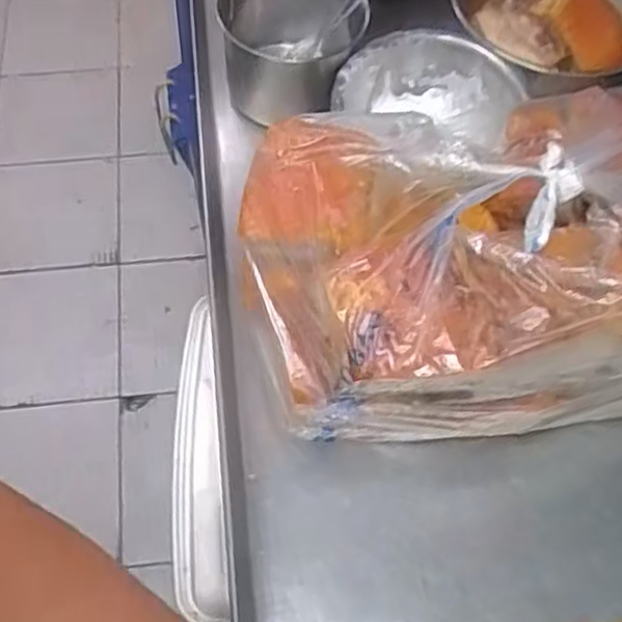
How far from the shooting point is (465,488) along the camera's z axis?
1.626 feet

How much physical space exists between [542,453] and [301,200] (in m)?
0.245

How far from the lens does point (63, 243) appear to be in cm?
160.1

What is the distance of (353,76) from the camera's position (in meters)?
0.588

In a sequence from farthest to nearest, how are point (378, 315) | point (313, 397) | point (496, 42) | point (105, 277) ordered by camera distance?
point (105, 277) > point (496, 42) > point (313, 397) > point (378, 315)

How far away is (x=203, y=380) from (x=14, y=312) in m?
0.661

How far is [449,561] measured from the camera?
471 mm

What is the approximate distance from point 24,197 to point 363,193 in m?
1.423

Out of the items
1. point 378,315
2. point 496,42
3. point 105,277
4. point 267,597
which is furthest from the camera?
point 105,277

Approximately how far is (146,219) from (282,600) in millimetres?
1244

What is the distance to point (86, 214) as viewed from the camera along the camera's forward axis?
1615mm

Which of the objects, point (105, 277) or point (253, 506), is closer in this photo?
point (253, 506)

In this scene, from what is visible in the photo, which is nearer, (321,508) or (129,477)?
(321,508)

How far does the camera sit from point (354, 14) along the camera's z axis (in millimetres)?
577

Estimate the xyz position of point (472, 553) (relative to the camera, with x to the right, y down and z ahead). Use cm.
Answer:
(9.8, 14.7, 47.5)

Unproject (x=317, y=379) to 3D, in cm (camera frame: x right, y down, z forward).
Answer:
(0.3, 3.6, 40.4)

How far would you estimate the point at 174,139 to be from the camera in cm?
114.8

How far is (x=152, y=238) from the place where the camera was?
1583mm

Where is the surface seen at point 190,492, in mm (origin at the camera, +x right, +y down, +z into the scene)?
(-154, 230, 957)

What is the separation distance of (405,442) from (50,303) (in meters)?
1.169

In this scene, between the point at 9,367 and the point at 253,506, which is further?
the point at 9,367

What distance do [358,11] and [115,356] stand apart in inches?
38.89

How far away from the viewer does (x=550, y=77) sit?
0.600 metres
